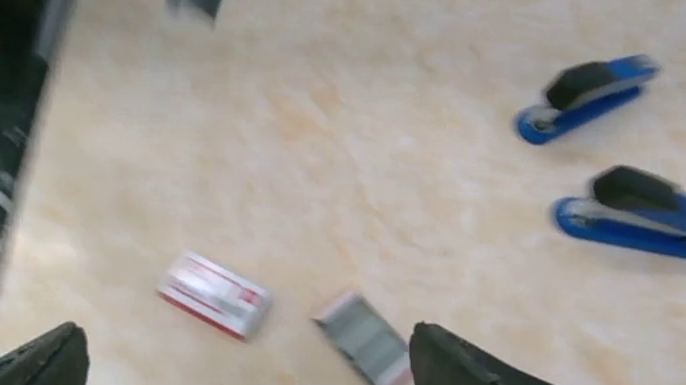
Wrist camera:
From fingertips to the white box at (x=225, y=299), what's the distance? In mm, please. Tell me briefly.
approx 264 mm
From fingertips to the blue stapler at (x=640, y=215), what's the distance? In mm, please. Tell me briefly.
approx 427 mm
